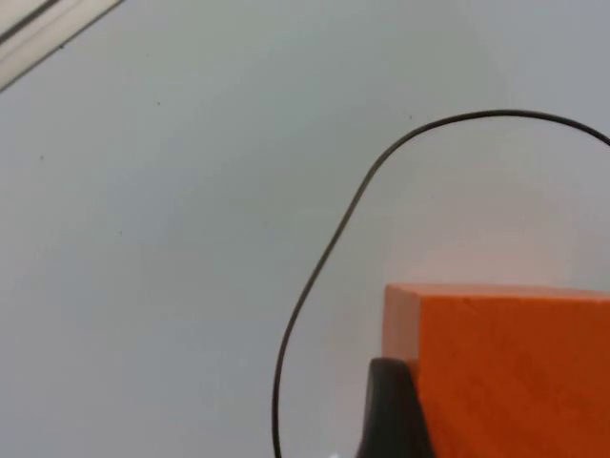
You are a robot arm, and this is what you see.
Q1. Is it the orange cube seen at (505, 366) or pixel (329, 284) that's farther from the camera?
Options: pixel (329, 284) | the orange cube seen at (505, 366)
A1. pixel (329, 284)

Q2. Estimate depth: pixel (303, 221).
Options: 15 cm | 28 cm | 52 cm
A2. 15 cm

Q3. From the camera, how far is pixel (242, 219)?
Options: 44 cm | 15 cm | 73 cm | 26 cm
A3. 15 cm

Q4. What's the depth to pixel (186, 337)?
Options: 7 cm | 16 cm | 4 cm
A4. 16 cm

Q5. How far would I have to move to get from pixel (329, 284) to the orange cube seen at (505, 366) in a straight line?
Options: 11 cm | 6 cm
A5. 6 cm

